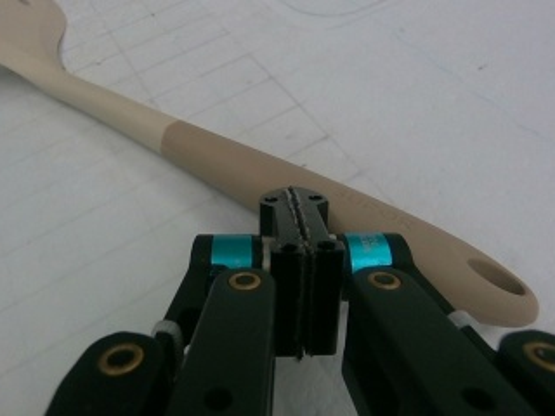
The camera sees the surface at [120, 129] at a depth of 14 cm.
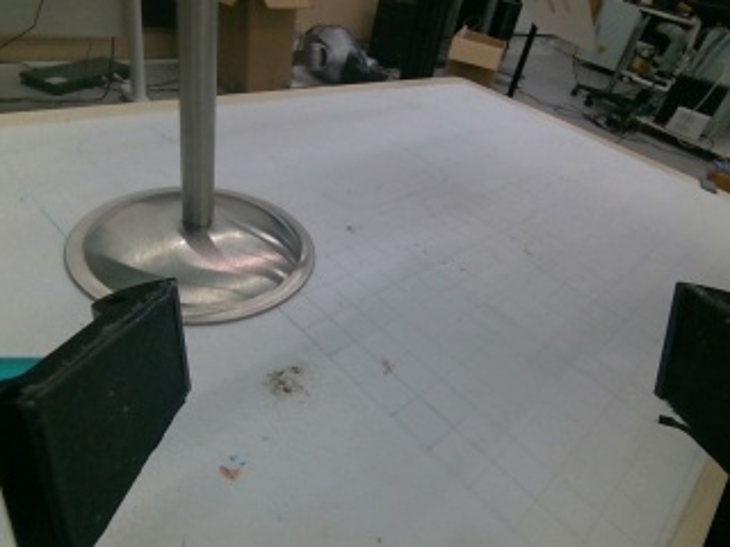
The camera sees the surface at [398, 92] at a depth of 70 cm.
